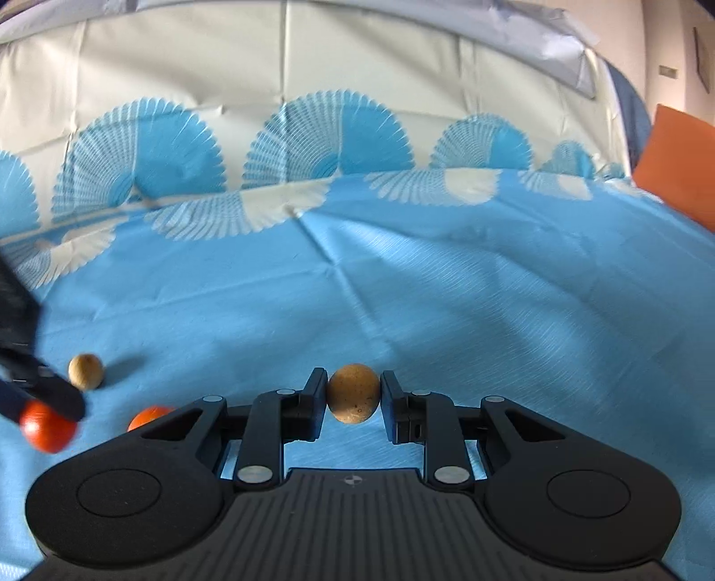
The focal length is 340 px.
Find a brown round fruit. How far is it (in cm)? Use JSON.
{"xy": [353, 393], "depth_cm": 12.3}
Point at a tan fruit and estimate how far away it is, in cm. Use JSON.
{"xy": [85, 370], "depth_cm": 16.1}
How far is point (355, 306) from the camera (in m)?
0.243
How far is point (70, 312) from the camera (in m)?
0.231
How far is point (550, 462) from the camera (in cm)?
5.5
